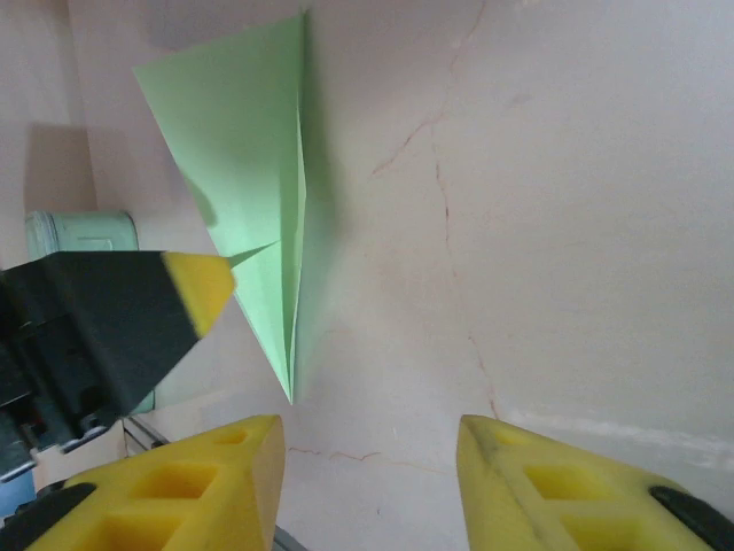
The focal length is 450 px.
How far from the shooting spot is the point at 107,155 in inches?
23.55

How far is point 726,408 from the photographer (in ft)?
0.359

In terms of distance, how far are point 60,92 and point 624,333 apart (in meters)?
0.842

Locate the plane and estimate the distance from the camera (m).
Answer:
(247, 172), 0.229 m

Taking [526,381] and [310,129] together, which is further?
[310,129]

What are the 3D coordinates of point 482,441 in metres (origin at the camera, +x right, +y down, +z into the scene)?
(0.020, 0.028, 0.077)

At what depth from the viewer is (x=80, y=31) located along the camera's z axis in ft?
2.068

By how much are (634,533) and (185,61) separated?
0.754ft

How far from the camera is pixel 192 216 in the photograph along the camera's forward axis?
14.88 inches

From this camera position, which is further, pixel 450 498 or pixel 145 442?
pixel 145 442

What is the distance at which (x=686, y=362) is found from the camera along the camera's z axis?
11.5 centimetres

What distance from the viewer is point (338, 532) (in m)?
0.257

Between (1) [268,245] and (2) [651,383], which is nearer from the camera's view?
(2) [651,383]

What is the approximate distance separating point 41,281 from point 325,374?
141 mm

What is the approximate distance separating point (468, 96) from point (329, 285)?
0.116 meters

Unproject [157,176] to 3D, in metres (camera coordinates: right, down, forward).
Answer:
(-0.202, -0.097, 0.436)

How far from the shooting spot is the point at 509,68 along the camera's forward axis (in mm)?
142

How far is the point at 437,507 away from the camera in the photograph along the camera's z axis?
192mm
